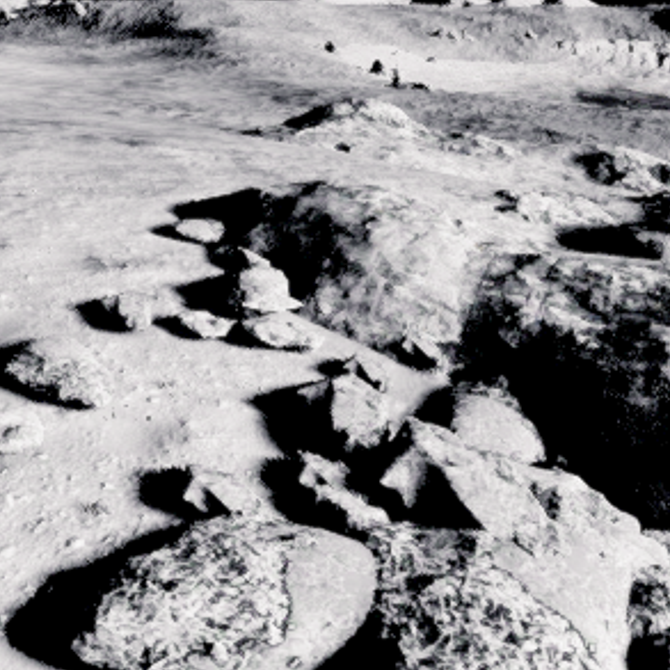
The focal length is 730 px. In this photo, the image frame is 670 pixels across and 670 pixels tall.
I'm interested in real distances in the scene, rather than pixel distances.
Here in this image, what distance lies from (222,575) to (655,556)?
3.40 m

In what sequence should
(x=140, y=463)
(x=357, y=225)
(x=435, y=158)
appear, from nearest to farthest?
1. (x=140, y=463)
2. (x=357, y=225)
3. (x=435, y=158)

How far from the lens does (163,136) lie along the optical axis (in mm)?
22671

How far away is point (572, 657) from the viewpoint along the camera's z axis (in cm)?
402

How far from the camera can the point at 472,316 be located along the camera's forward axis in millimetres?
9140

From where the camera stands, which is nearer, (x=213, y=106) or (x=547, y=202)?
(x=547, y=202)

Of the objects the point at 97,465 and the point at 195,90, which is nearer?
the point at 97,465

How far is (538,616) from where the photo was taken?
4202 millimetres

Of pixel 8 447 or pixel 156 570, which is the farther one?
pixel 8 447

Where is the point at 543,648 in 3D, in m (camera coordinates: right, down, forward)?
(1.22, 1.84, 3.96)

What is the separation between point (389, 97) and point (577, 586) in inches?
3109

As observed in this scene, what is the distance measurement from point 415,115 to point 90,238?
57.4 meters

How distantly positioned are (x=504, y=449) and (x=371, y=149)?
24623 mm

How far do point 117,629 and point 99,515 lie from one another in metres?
1.26

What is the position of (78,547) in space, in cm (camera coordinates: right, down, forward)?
(-152, 131, 457)

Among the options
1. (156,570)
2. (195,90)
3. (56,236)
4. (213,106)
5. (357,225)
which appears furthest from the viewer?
(195,90)

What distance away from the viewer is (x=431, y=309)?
9142mm

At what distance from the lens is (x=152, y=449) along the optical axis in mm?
5712

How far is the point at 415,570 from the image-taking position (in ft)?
14.7

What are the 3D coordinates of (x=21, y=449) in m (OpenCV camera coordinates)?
(-2.08, 0.81, 5.26)

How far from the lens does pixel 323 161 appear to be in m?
23.4

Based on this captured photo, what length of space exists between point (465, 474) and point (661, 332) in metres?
4.22

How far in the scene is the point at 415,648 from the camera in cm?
380
